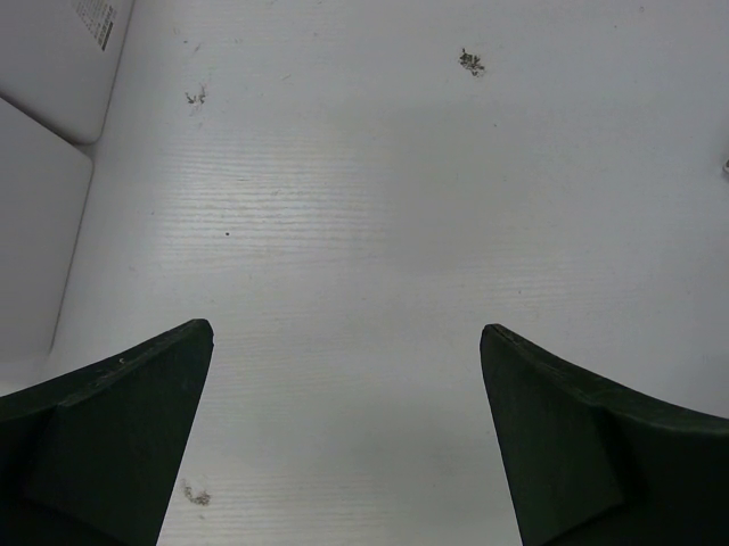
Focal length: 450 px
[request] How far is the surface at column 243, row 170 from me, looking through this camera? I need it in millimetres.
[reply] around 307 millimetres
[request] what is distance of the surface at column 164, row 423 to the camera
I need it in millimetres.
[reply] around 115 millimetres
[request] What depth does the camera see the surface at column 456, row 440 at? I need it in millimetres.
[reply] around 302 millimetres
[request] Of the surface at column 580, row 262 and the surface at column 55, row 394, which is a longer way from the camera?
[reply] the surface at column 580, row 262
